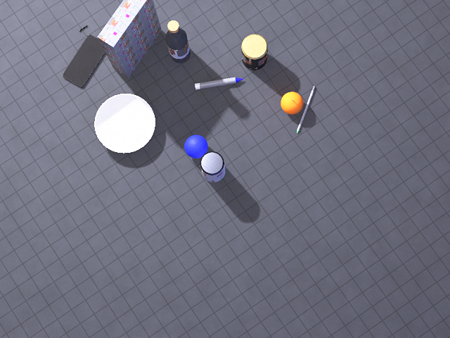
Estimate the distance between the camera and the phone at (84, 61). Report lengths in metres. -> 2.47
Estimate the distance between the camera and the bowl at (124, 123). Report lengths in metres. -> 2.43
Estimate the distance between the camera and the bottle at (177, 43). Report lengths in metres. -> 2.31
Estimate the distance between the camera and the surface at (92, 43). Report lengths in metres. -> 2.47
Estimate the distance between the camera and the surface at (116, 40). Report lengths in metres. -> 2.20
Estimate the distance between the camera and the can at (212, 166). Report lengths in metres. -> 2.28
